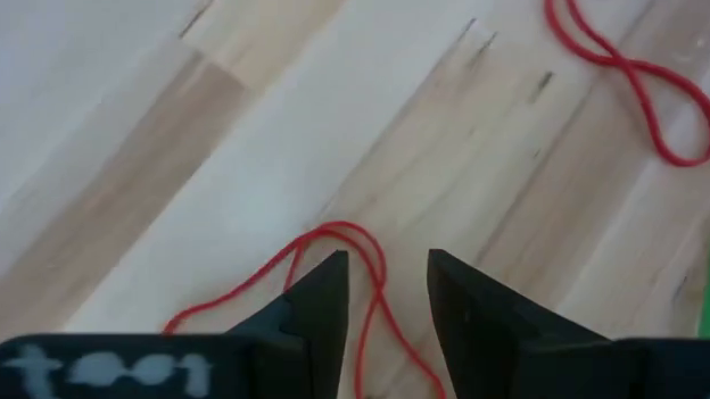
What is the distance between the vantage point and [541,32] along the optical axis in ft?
0.48

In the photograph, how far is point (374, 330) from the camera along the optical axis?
0.411 ft

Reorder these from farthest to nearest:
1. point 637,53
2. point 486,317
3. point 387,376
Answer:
point 637,53 > point 387,376 > point 486,317

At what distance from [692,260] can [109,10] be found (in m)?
0.24

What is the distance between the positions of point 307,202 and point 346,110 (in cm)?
3.7

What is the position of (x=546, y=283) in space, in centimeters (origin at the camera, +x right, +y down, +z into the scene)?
(6.9, 3.0, 13.1)

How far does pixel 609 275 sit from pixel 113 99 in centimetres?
19.1

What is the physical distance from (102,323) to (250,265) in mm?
51

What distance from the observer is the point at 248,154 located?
133mm

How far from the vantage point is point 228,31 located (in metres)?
0.14

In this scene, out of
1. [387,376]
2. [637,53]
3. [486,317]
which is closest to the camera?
[486,317]

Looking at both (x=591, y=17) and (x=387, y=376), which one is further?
(x=591, y=17)

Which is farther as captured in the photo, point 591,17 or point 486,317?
point 591,17

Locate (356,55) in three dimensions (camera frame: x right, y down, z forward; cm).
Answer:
(0.1, -5.5, 14.1)

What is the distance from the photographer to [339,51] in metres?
0.14

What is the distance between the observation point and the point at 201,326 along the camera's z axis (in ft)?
0.40

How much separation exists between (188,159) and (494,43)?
0.408 feet

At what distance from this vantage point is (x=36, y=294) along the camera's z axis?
4.79 inches

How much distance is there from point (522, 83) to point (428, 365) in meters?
0.11

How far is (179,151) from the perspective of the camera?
13.1 centimetres

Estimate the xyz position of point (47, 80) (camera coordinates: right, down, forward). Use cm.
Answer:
(-11.1, -4.3, 13.3)

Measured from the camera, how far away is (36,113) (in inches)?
5.15
